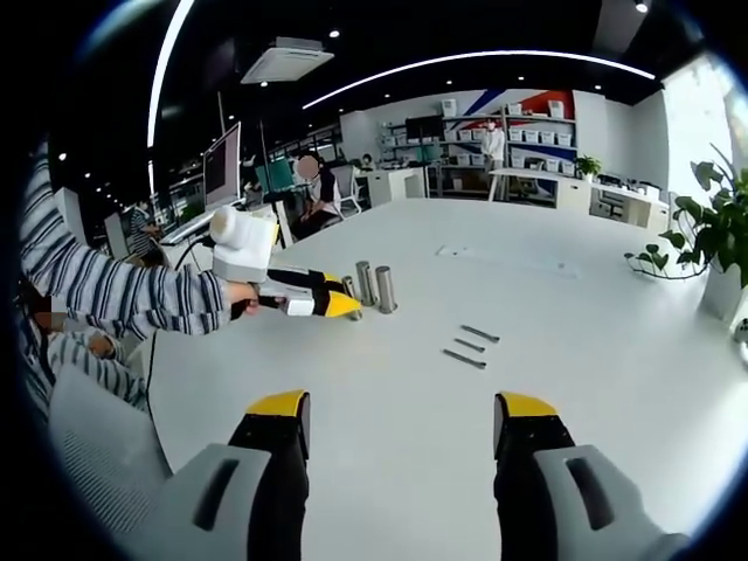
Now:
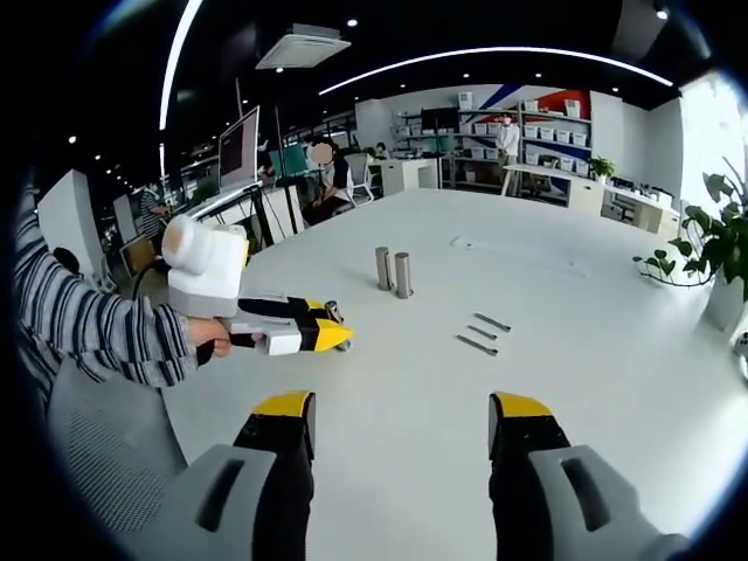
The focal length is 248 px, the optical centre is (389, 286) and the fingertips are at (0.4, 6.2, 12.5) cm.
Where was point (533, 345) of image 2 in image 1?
[523, 354]
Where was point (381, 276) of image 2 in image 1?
[363, 291]
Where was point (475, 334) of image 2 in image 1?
[463, 347]
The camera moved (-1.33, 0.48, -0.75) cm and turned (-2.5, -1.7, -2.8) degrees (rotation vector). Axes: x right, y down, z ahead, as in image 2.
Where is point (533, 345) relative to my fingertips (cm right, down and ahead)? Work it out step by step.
In image 1: (523, 354)
Lens distortion: too large to triangulate
Estimated depth ≈ 24.9 cm
Right of the camera ≈ 16.9 cm
Down from the camera ≈ 6.9 cm
From the fingertips = (right, down, depth) - fingertips = (16.9, 6.9, 24.9) - (0.4, 6.2, 12.5) = (16.5, 0.7, 12.4) cm
Is that point where the fingertips would close? no
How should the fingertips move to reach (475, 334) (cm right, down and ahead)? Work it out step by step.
In image 1: (463, 347)
Lens distortion: small
With the camera's turn undone = (463, 347) rotated by (2.5, 1.7, 2.8) degrees = (467, 340)
Parallax in x = 467 - 475 = -8 px, too small to triangulate
Estimated depth ≈ 27.8 cm
Right of the camera ≈ 10.3 cm
Down from the camera ≈ 5.7 cm
From the fingertips = (right, down, depth) - fingertips = (10.3, 5.7, 27.8) - (0.4, 6.2, 12.5) = (9.9, -0.5, 15.3) cm
Is that point where the fingertips would close? no
